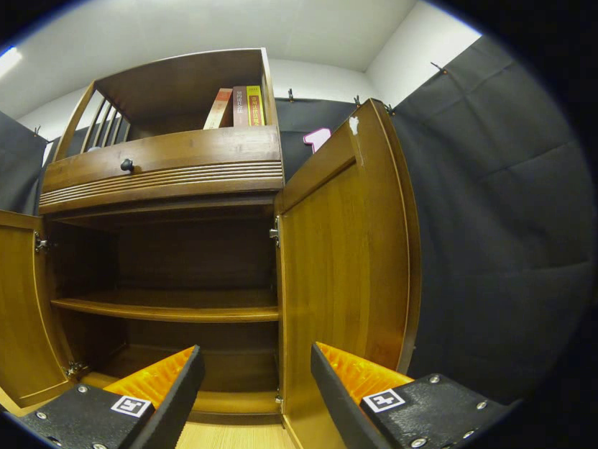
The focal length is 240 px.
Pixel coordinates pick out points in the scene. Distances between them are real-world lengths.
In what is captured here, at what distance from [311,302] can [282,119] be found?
43.74 inches

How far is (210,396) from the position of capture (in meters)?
0.41

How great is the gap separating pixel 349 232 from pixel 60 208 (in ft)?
1.74

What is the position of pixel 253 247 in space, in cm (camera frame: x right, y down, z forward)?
(-15.5, 8.8, 77.1)

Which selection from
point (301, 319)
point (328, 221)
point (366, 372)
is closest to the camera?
point (366, 372)

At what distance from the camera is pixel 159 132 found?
0.78 m

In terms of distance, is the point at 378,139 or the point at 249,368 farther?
the point at 249,368

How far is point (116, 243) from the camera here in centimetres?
65.8

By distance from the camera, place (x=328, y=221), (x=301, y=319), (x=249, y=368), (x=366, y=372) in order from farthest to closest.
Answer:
(x=249, y=368) → (x=301, y=319) → (x=328, y=221) → (x=366, y=372)

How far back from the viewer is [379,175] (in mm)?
129

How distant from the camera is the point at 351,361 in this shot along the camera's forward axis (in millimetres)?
108

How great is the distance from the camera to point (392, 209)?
0.392 feet

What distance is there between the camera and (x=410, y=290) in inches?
4.15

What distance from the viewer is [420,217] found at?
3.344ft

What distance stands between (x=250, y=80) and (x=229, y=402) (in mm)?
1148

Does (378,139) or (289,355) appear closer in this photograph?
(378,139)

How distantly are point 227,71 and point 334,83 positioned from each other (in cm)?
171.0

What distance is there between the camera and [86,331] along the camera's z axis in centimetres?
39.2

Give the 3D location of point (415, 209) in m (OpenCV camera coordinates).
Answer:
(0.063, -0.010, 0.112)

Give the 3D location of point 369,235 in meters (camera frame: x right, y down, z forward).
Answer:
(0.046, 0.007, 0.144)

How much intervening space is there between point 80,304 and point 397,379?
24.10 inches

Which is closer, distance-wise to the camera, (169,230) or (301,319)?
(301,319)

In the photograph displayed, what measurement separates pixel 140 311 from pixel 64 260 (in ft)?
1.02
